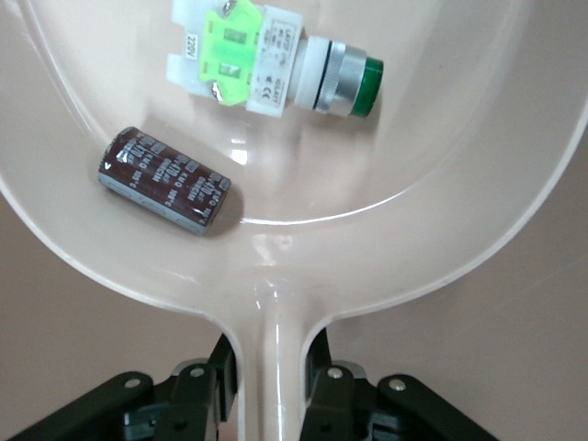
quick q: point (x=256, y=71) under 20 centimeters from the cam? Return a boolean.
true
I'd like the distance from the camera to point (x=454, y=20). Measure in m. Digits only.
0.148
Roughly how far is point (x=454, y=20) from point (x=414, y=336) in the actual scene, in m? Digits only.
0.200
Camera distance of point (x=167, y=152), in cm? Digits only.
15.7
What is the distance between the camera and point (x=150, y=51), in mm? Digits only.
157
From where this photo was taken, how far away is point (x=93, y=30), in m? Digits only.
0.149
